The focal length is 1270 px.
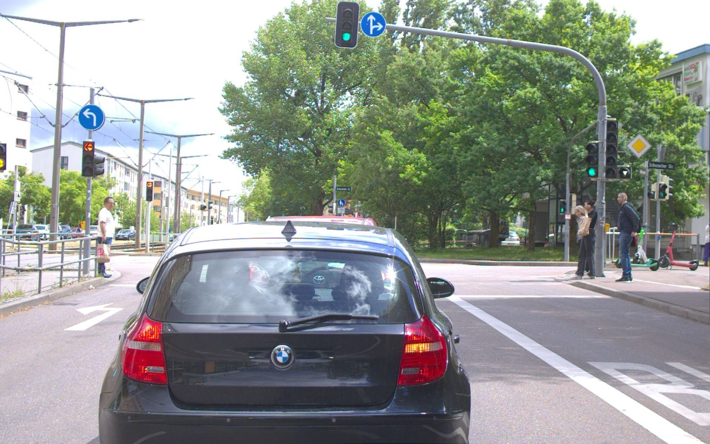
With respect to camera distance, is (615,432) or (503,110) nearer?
(615,432)

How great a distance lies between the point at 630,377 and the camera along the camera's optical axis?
11.8m

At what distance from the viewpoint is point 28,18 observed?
173 feet

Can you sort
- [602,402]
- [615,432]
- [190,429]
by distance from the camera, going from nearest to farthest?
1. [190,429]
2. [615,432]
3. [602,402]

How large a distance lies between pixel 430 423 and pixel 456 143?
194 ft

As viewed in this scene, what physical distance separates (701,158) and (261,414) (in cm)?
5350

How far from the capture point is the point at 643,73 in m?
57.5

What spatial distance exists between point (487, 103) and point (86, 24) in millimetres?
18866

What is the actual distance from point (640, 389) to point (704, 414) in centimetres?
145

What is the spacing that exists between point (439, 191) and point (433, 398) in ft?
206

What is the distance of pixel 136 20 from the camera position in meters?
53.1

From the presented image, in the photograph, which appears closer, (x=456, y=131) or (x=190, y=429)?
(x=190, y=429)

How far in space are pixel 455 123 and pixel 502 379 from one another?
54.9 meters

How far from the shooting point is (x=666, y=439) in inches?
337

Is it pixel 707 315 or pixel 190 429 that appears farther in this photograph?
pixel 707 315

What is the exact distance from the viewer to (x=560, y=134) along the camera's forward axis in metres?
56.2

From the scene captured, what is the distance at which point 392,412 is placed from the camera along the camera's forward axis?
531 centimetres

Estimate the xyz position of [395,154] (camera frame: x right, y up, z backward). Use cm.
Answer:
(237, 347, -7061)

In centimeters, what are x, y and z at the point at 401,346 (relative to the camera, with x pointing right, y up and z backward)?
(20, -53, -523)

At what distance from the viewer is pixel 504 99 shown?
59476 millimetres

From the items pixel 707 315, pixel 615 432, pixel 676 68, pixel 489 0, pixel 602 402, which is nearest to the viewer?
pixel 615 432

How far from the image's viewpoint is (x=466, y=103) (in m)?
67.2

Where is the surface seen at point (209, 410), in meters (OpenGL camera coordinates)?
(-0.60, -0.80, -5.32)
